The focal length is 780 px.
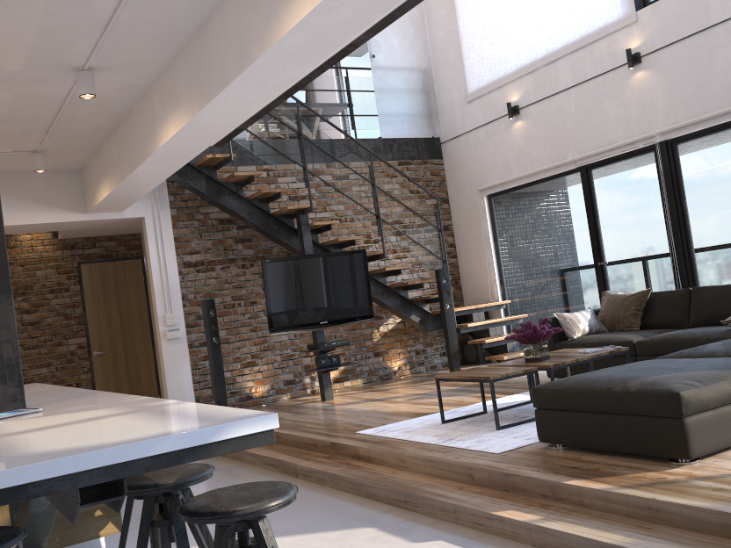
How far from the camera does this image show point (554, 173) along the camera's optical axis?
8.43 meters

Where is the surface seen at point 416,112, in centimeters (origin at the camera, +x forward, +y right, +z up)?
(992, 65, 205)

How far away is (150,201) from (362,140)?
275 cm

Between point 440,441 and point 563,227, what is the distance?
4.25 metres

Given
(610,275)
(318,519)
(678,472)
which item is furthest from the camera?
(610,275)

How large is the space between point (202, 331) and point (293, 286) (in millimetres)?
1209

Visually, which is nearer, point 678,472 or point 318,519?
point 678,472

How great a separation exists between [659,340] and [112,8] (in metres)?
4.51

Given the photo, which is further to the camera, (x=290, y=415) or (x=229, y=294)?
(x=229, y=294)

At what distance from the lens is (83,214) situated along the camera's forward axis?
781 centimetres

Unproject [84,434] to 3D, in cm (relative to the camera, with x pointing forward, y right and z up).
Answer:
(196, -71, -40)

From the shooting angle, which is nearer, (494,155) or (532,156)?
(532,156)

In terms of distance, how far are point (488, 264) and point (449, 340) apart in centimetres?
145

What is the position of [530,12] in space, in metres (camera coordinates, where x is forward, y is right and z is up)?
(8.50, 1.80, 2.85)

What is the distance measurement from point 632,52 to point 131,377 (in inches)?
266

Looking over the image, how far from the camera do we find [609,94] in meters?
7.71

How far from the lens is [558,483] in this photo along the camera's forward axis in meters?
3.58

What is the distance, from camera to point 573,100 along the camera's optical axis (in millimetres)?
8118

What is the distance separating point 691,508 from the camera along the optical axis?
2.97m

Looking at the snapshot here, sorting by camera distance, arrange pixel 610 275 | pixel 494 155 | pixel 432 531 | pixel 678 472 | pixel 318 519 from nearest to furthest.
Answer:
pixel 678 472 < pixel 432 531 < pixel 318 519 < pixel 610 275 < pixel 494 155

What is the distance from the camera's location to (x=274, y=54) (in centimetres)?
386

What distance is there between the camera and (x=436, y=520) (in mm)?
3948

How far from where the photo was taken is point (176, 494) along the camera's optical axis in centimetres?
275
